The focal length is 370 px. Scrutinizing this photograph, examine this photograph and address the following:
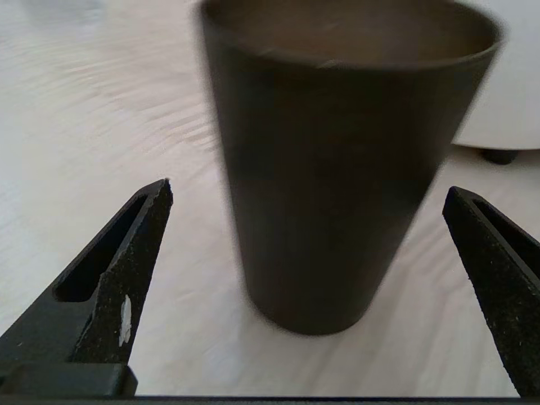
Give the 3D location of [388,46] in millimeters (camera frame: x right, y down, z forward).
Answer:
(42, -55, 129)

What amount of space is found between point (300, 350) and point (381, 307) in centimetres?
4.8

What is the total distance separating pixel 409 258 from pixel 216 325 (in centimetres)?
11.4

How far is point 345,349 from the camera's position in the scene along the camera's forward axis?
0.170 meters

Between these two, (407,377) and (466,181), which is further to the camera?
(466,181)

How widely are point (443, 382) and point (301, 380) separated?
6.2cm

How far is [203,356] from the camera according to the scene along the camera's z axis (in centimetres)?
16.7

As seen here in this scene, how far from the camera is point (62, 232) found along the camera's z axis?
216 millimetres

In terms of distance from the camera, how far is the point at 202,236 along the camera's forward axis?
22.0 centimetres

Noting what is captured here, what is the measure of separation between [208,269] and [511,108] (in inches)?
8.52

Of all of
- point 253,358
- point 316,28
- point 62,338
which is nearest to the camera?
point 62,338

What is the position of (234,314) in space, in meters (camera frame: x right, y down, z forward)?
(-0.018, 0.057, 0.184)

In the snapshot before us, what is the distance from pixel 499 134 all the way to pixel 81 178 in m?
0.289

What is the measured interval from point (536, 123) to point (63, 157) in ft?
1.090

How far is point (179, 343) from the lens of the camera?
6.77 inches

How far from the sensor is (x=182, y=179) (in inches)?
10.11

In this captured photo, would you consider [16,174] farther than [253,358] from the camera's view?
Yes

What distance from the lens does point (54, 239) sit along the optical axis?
211 mm

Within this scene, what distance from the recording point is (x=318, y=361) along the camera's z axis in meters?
0.165

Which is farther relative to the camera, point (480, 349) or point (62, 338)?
point (480, 349)

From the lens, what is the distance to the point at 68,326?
7.3cm

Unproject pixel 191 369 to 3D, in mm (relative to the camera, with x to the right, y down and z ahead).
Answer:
(-35, 75, 163)

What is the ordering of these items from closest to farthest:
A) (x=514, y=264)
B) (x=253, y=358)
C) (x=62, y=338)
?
(x=62, y=338), (x=514, y=264), (x=253, y=358)
